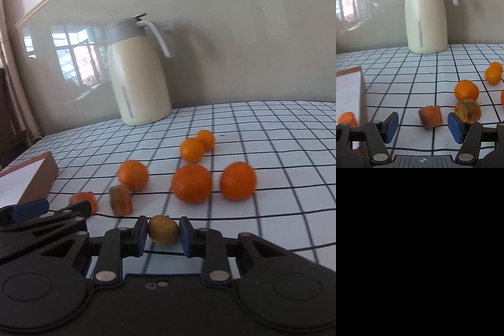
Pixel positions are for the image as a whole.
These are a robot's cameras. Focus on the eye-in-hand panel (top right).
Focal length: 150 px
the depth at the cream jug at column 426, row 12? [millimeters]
385 mm.

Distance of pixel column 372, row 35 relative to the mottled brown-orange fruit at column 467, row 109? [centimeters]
54.4 cm.

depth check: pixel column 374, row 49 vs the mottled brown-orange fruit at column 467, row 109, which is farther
Pixel column 374, row 49.

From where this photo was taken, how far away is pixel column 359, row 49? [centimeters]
61.9 cm.

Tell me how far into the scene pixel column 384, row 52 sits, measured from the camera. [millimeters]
513 mm.

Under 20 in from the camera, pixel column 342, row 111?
Yes.

